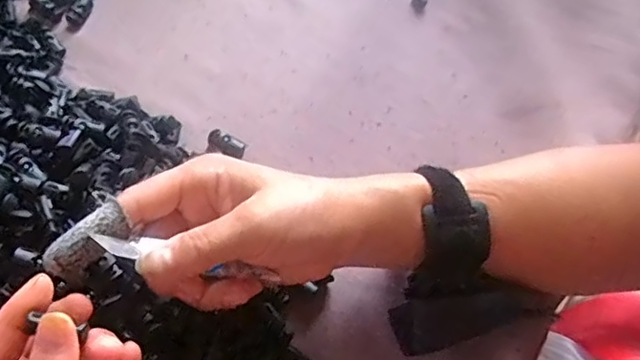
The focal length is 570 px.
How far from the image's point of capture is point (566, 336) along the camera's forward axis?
18.68 inches

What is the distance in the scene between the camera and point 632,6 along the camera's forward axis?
506mm

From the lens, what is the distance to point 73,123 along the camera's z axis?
36.6 centimetres

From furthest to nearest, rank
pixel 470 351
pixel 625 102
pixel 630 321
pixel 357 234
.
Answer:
pixel 625 102
pixel 630 321
pixel 470 351
pixel 357 234

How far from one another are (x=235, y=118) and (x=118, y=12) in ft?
0.484

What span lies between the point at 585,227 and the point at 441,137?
0.426 feet

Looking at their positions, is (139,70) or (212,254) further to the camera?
(139,70)

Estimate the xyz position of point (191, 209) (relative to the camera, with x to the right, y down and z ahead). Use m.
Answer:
(-0.068, 0.015, 0.292)

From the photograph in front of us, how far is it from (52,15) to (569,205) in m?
0.403

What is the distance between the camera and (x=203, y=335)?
0.324 m

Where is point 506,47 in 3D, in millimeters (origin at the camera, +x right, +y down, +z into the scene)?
(150, -108, 473)

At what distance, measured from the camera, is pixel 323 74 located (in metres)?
0.452

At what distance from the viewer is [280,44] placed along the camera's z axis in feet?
1.508

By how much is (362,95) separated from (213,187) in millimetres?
196

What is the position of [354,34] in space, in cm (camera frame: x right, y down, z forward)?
(2.8, -12.1, 47.5)

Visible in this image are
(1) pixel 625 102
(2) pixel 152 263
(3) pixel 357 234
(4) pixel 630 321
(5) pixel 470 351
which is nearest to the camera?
(2) pixel 152 263

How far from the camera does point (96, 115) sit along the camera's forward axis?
1.255 feet

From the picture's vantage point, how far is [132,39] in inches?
17.80

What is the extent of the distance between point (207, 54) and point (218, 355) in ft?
0.788

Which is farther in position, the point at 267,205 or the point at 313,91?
the point at 313,91

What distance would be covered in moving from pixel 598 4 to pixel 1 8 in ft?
1.635

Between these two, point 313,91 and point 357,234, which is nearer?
point 357,234

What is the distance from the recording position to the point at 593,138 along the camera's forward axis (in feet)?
1.469
